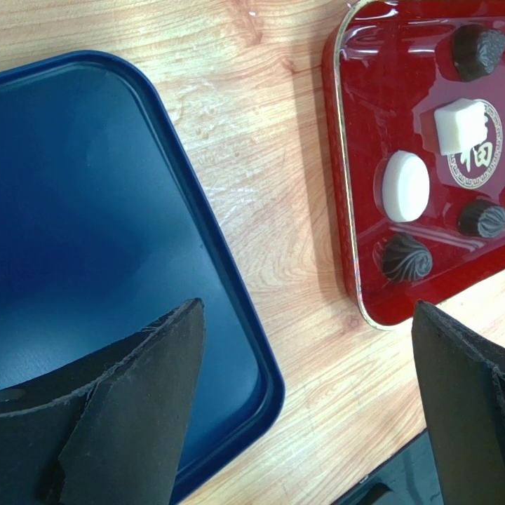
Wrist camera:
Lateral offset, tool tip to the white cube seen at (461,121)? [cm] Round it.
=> right by 8cm
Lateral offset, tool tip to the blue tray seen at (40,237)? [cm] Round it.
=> left by 10cm
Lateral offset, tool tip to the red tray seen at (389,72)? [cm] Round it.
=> right by 4cm
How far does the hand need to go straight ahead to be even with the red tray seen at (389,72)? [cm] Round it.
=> 15cm
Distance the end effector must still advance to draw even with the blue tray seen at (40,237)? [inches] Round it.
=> 1in
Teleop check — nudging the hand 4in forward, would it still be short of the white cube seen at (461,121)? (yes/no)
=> yes
